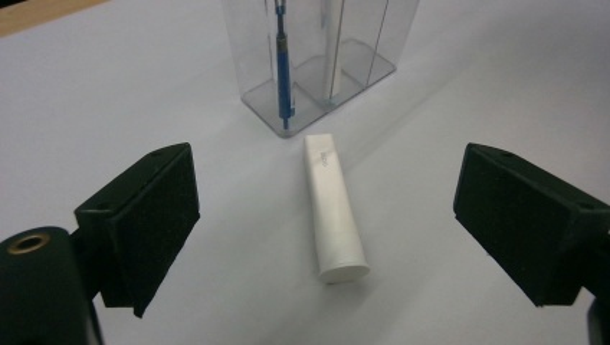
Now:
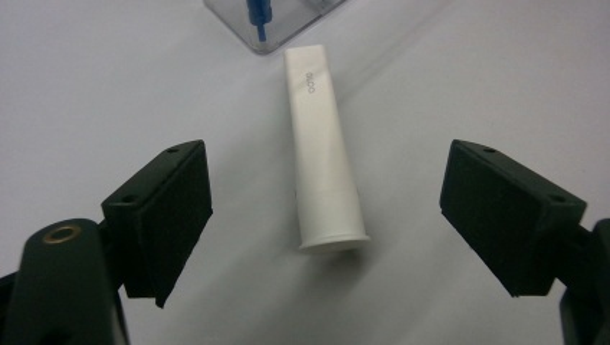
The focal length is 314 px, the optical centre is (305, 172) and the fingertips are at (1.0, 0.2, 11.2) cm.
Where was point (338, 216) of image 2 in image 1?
[348, 249]
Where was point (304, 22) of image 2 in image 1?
[315, 117]
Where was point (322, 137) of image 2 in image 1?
[334, 196]
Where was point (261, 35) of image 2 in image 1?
[285, 124]
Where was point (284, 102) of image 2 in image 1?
[302, 173]
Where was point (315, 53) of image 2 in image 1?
[327, 139]
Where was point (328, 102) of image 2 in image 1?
[338, 173]
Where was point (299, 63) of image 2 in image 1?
[316, 145]
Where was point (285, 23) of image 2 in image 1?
[302, 117]
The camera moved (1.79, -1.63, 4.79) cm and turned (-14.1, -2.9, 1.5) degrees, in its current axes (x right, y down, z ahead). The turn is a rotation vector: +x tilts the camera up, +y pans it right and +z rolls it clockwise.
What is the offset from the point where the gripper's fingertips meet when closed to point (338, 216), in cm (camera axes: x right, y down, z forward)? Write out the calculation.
Match in image 1: (348, 249)
Lens distortion: small
With the camera's turn undone = (348, 249) rotated by (14.1, 2.9, -1.5) degrees = (364, 169)
Shift in y = 169 - 216 = -47 px
Pixels from centre = 169 - 172 = -3 px
Depth = (focal length * move down - pixels from centre * move ahead) / shift = (314 * (-1.63) - (-3) * 4.79) / (-47) = (-511.82 - (-14.37)) / (-47) = -497.45 / (-47) = 10.6 cm
Right of the camera = (x - centre x) * depth / focal length = (338 - 305) * 10.6 / 314 = 1.1 cm
Down from the camera = (y - centre y) * depth / focal length = (216 - 172) * 10.6 / 314 = 1.5 cm
Offset = (right, down, depth) - fingertips = (1.1, 1.5, 10.6) - (1.0, 0.2, 11.2) = (0.1, 1.3, -0.6) cm
If I closed now, would that point be between the fingertips? maybe
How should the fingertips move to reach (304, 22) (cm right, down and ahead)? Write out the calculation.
Match in image 1: (315, 117)
Lens distortion: small
With the camera's turn undone = (315, 117) rotated by (14.1, 2.9, -1.5) degrees = (330, 31)
Shift in x = 330 - 304 = 26 px
Pixels from centre = 330 - 305 = 25 px
Depth = (focal length * move right - pixels from centre * move ahead) / shift = (314 * 1.79 - 25 * 4.79) / 26 = (562.06 - 119.75) / 26 = 442.31 / 26 = 17.0 cm
Right of the camera = (x - centre x) * depth / focal length = (304 - 305) * 17.0 / 314 = -0.1 cm
Down from the camera = (y - centre y) * depth / focal length = (22 - 172) * 17.0 / 314 = -8.1 cm
Offset = (right, down, depth) - fingertips = (-0.1, -8.1, 17.0) - (1.0, 0.2, 11.2) = (-1.1, -8.3, 5.8) cm
If I closed now, would that point be between the fingertips? no
